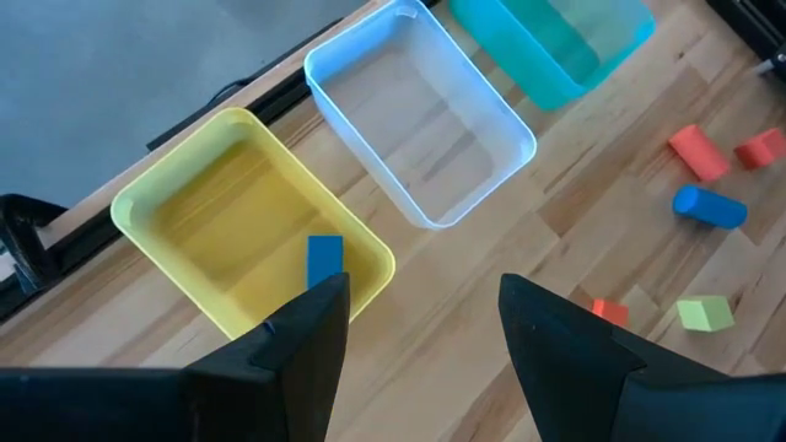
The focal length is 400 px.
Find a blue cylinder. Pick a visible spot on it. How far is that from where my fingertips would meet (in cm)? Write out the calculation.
Where the fingertips would meet: at (432, 294), depth ≈ 11.0 cm
Blue cylinder: at (705, 206), depth ≈ 40.8 cm
Ahead = object depth − fingertip depth = 40.8 − 11.0 = 29.8 cm
Right of the fingertips ≈ 31.1 cm
Down from the fingertips ≈ -3.8 cm
Total distance = √(ahead² + right² + down²) = √(29.8² + 31.1² + (-3.8)²) = 43.2 cm
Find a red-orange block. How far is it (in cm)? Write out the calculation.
Location: (692, 143)
Opposite edges: (680, 131), (720, 176)
Apparent size = √((720 − 680)² + (176 − 131)²) = 60 px
Actual size ≈ 6.3 cm
Distance = focal length × actual size ÷ apparent size = 400 × 6.3 ÷ 60 = 42.0 cm
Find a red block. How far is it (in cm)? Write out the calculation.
Location: (615, 311)
Opposite edges: (594, 306), (628, 317)
Apparent size = √((628 − 594)² + (317 − 306)²) = 36 px
Actual size ≈ 3.4 cm
Distance = focal length × actual size ÷ apparent size = 400 × 3.4 ÷ 36 = 37.8 cm
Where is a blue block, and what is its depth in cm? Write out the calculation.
Location: (326, 246)
Opposite edges: (307, 262), (342, 262)
Apparent size = 342 − 307 = 35 px
Actual size ≈ 2.8 cm
Distance = focal length × actual size ÷ apparent size = 400 × 2.8 ÷ 35 = 32.0 cm
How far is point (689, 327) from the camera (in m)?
0.401
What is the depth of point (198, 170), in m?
0.338
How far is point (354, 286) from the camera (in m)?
0.357
